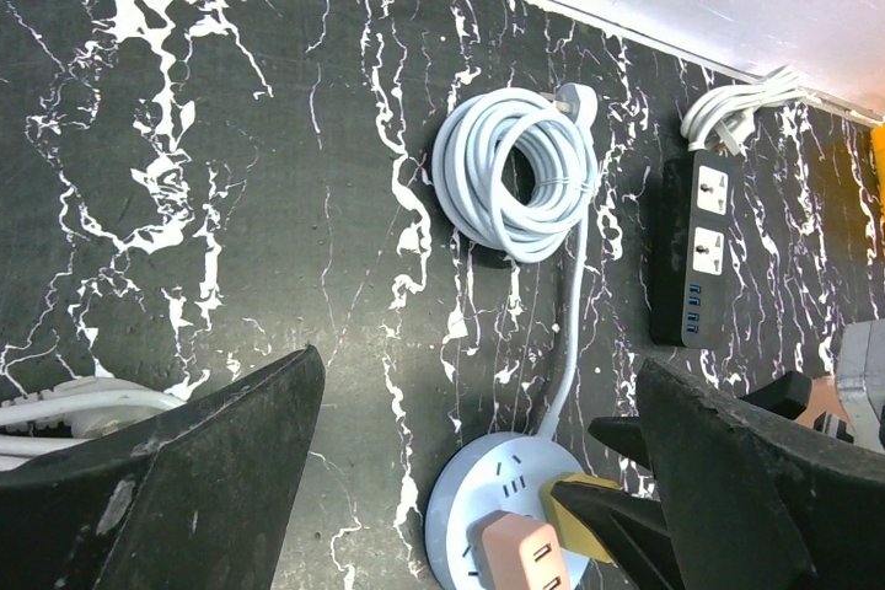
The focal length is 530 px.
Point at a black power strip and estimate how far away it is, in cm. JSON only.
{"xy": [690, 261], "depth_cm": 41.2}
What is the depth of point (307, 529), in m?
0.284
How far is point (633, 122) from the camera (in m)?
0.457
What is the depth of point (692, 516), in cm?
11.0
